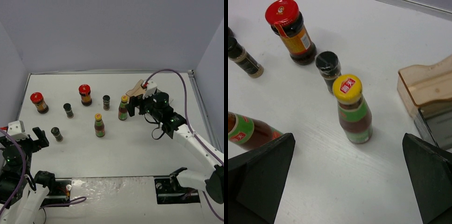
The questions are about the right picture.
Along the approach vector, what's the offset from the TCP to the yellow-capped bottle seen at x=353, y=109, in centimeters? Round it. ~6 cm
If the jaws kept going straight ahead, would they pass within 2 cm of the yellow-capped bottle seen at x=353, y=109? Nope
